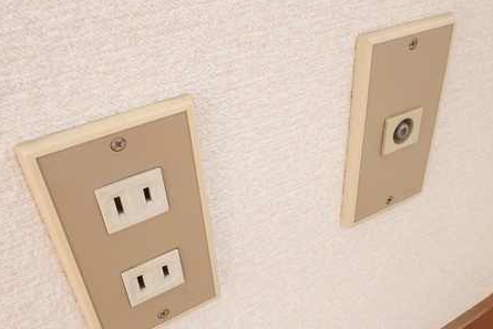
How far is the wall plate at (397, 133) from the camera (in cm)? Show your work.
Opposite edges: (454, 15), (343, 226)
Real span ≈ 14.0 cm
Apparent span = √((454 - 343)² + (226 - 15)²) = 238 px
Focal length ≈ 470 px
Distance = focal length × real span / apparent span = 470 × 14.0 / 238 = 27.6 cm
